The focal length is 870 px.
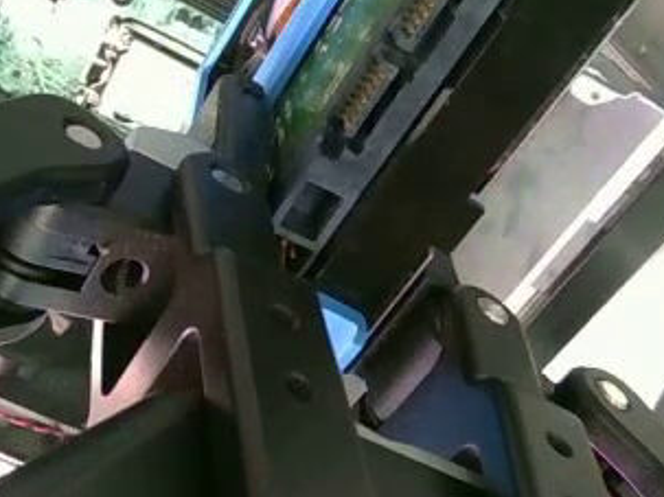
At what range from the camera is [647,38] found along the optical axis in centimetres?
36.0

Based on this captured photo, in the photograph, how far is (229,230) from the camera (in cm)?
10.8

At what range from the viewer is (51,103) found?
110 millimetres

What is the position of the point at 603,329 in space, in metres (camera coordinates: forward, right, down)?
(0.541, 0.161, 0.048)

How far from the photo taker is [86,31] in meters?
0.413

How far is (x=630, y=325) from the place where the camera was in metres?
0.540

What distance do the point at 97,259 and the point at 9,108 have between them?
23 mm

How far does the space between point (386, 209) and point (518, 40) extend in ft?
0.104

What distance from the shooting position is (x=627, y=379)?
1.843 feet

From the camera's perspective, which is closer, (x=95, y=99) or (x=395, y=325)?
(x=395, y=325)

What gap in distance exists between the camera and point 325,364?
89 mm

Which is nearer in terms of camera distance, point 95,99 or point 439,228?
point 439,228

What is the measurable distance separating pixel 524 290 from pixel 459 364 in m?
0.205

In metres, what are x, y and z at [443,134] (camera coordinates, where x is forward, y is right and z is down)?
(0.131, 0.016, -0.017)

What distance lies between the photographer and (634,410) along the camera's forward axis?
0.126m

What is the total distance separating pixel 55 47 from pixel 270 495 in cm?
39.0

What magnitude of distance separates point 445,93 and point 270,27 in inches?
2.19

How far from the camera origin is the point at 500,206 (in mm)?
415

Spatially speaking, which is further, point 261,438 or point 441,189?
point 441,189

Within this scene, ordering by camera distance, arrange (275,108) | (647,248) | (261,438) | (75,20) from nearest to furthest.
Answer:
(261,438) → (275,108) → (647,248) → (75,20)

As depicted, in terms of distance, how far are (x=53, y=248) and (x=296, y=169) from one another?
4.2cm

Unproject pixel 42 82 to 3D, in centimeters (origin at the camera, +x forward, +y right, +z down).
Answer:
(42.6, -14.7, -8.5)

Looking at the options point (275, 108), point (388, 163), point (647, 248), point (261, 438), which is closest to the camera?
point (261, 438)
